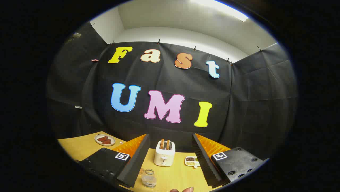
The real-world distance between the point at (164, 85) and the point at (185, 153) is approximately 74.8cm.
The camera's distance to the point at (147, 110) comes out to 77.3cm.
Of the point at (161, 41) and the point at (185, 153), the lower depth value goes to the point at (185, 153).
